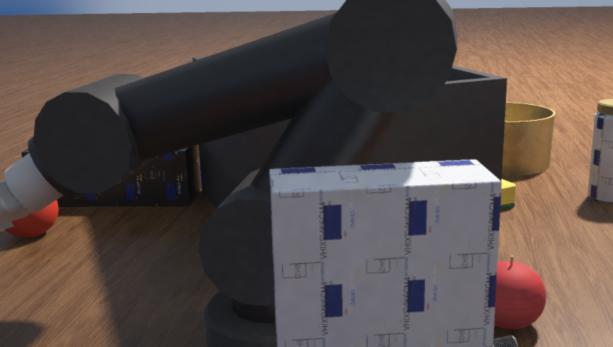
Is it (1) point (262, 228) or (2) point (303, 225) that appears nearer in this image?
(2) point (303, 225)

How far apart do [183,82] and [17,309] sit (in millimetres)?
338

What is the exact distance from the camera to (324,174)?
53.9 centimetres

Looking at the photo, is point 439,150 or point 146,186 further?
point 146,186

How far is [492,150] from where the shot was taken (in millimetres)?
885

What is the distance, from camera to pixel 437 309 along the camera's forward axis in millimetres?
537

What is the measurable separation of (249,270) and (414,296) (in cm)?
17.3

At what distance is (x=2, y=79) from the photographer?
7.892 feet

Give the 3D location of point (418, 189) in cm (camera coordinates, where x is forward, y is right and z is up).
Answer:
(50.9, 7.9, -1.1)

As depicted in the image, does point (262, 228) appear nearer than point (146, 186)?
Yes

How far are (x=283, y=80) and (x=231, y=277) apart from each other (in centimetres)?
18.3

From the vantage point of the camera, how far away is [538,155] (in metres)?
1.225

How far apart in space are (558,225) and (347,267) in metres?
0.575

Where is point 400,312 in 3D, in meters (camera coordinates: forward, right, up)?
(0.536, 0.070, -0.104)

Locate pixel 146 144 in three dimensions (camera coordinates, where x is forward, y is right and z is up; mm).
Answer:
(699, -156, 28)

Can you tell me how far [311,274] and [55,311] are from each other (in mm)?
393

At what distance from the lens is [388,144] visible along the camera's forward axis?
83.0 centimetres

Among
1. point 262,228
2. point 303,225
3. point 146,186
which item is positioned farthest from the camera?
point 146,186

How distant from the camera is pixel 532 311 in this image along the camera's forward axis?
696 mm

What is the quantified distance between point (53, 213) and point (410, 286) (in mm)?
631

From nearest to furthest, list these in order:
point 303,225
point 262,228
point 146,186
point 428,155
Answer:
point 303,225 < point 262,228 < point 428,155 < point 146,186

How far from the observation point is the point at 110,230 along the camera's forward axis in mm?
1022

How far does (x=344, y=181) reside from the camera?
0.520 m
